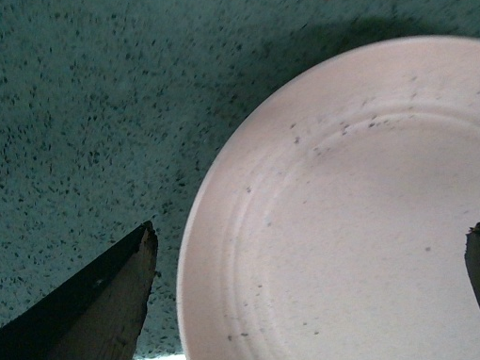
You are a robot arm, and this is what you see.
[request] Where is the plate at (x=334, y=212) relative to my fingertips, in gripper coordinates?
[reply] The gripper should go 0.8 inches to the right, 1.9 inches down and 2.8 inches forward.
